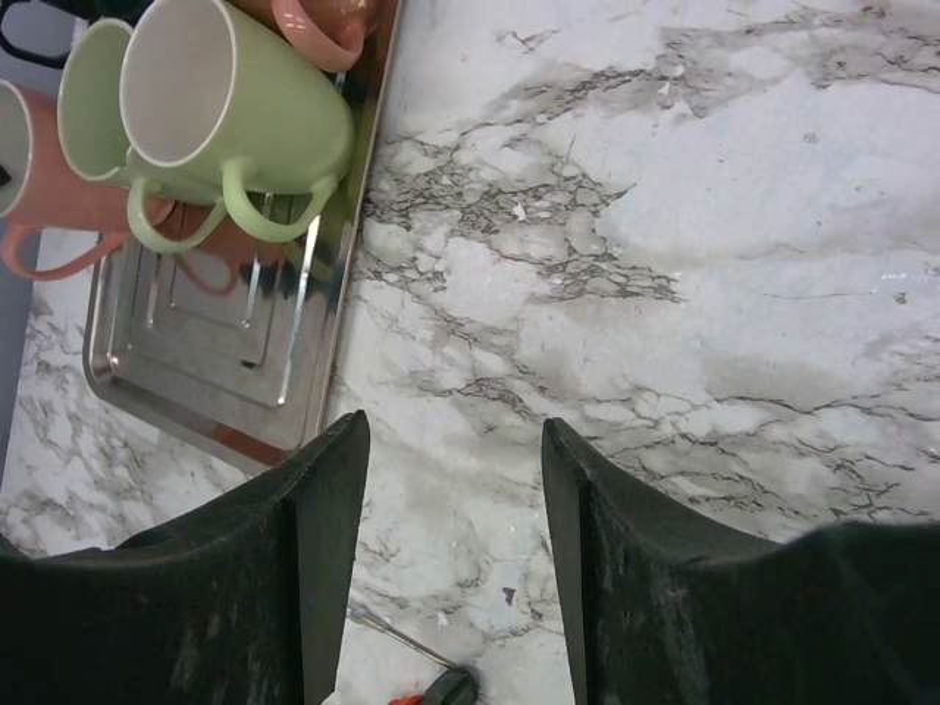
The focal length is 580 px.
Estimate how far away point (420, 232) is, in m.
0.323
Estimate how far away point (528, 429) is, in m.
0.292
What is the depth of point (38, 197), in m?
0.336
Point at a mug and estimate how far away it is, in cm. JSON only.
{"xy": [226, 109], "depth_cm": 24.9}
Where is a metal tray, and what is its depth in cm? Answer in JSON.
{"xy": [210, 344], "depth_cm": 40.6}
